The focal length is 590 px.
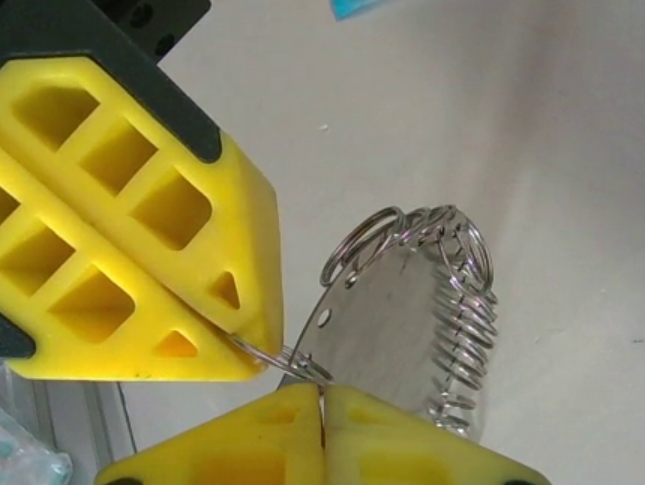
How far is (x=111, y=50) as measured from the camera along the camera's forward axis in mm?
89

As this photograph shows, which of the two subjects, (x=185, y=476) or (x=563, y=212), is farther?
(x=563, y=212)

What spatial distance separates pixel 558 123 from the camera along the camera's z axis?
30.2cm

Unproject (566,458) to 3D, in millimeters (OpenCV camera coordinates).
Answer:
(96, 85, 239)

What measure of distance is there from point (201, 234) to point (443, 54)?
288 millimetres

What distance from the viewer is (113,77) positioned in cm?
9.0

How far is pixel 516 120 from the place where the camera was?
31.0cm

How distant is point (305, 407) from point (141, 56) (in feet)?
0.192

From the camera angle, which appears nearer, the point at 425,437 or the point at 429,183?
the point at 425,437

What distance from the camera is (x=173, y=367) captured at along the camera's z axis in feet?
0.315

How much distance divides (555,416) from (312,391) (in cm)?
19.1

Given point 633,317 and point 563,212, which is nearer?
point 633,317

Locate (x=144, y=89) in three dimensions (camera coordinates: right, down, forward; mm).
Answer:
(-28, -24, 90)

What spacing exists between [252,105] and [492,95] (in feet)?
0.484

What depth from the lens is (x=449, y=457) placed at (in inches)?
2.82

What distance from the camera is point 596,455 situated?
0.236 metres

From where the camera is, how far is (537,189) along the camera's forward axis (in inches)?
11.44
